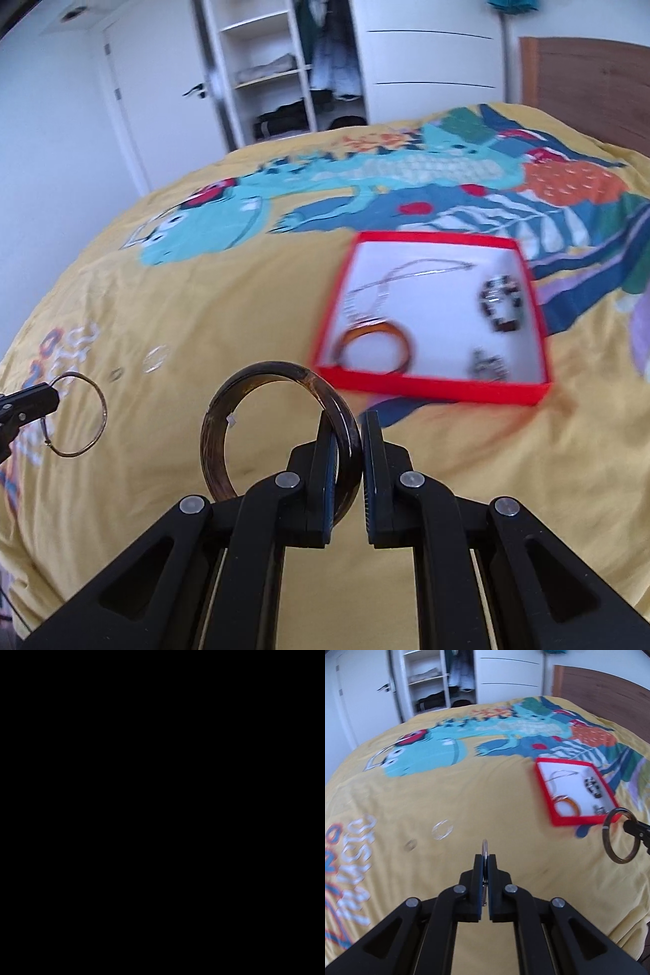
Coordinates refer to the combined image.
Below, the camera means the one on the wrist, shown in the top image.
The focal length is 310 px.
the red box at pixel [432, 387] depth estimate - 23.4 cm
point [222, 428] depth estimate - 13.2 cm
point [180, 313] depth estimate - 41.0 cm
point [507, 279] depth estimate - 31.1 cm
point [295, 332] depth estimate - 33.6 cm
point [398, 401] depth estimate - 24.9 cm
